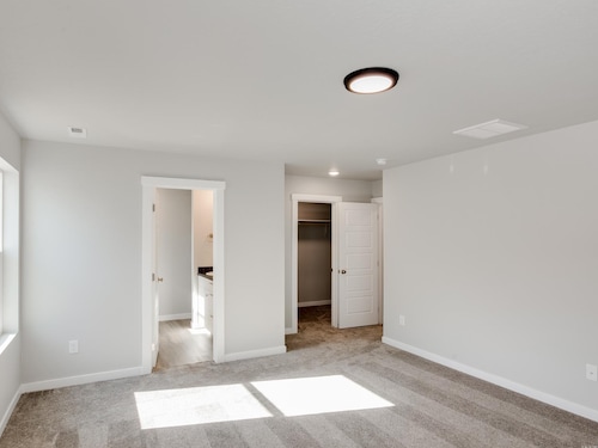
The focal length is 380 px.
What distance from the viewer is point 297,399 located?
11.2ft

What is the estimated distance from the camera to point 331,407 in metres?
3.26

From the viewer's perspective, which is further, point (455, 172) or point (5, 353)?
point (455, 172)

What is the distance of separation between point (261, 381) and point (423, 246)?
2.56 meters

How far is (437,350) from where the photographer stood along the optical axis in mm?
4556

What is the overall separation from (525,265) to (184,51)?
3.50 metres

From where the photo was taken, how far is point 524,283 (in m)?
3.69

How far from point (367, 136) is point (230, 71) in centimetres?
182

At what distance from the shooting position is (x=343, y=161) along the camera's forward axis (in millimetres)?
4890

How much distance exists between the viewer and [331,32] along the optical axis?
178cm

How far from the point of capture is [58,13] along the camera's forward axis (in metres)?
1.60

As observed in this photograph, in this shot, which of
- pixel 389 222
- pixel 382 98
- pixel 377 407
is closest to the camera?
pixel 382 98

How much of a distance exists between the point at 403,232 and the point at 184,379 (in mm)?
3253

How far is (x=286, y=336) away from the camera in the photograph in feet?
18.3

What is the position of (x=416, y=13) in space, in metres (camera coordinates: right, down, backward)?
(0.50, -0.89, -1.65)

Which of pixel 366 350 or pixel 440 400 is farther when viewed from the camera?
pixel 366 350

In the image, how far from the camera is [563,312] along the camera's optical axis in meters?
3.37

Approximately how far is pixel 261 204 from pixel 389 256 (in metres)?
1.96

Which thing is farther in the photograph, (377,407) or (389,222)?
(389,222)

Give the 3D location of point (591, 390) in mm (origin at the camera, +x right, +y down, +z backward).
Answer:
(2409, 1375, -3168)

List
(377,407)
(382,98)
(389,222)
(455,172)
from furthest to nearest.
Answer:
(389,222) > (455,172) > (377,407) > (382,98)

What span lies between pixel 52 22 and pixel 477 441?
3.61m

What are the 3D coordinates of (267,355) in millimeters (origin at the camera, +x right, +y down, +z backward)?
(-401, 1654, -4697)
